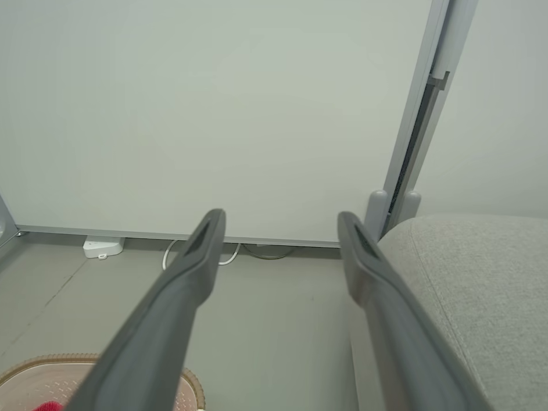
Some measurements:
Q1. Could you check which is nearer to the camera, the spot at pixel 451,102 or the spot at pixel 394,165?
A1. The spot at pixel 451,102

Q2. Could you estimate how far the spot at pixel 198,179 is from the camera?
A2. Approximately 26 inches

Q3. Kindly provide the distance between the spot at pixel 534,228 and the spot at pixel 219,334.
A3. Approximately 22 inches

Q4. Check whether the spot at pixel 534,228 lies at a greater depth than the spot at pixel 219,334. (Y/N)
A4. N

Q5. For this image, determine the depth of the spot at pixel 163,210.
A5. Approximately 27 inches

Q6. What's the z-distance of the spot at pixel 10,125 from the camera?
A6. Approximately 23 inches

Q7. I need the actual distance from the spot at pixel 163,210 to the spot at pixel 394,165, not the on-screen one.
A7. Approximately 22 inches

